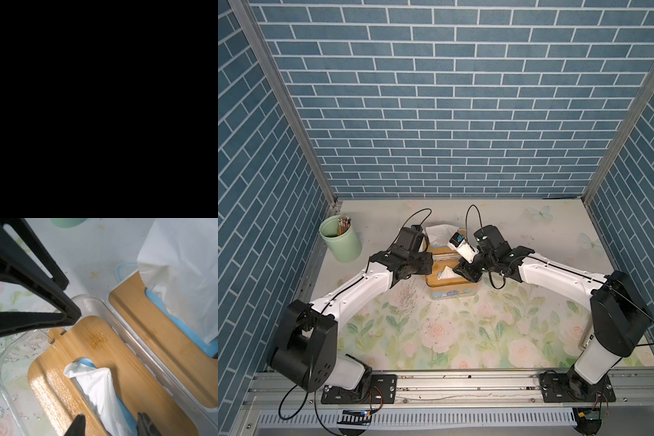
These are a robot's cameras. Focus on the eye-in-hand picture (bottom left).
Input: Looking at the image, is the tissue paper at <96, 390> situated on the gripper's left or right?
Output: left
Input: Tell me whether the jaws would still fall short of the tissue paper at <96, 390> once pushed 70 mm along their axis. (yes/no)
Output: no
